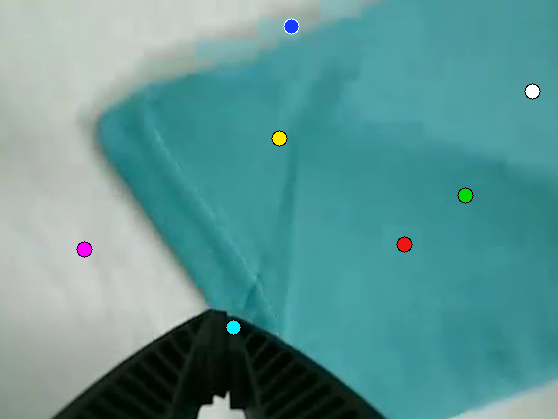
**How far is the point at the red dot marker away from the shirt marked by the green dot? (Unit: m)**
approx. 0.025 m

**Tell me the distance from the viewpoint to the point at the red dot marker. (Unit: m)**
approx. 0.197 m

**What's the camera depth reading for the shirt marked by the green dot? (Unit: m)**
approx. 0.194 m

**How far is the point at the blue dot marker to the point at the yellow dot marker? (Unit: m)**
approx. 0.032 m

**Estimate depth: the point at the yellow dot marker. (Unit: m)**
approx. 0.180 m

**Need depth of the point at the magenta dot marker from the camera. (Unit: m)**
approx. 0.185 m

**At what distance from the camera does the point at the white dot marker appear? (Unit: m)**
approx. 0.188 m

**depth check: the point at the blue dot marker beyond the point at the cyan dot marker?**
yes

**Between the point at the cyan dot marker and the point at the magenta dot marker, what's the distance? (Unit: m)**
approx. 0.082 m

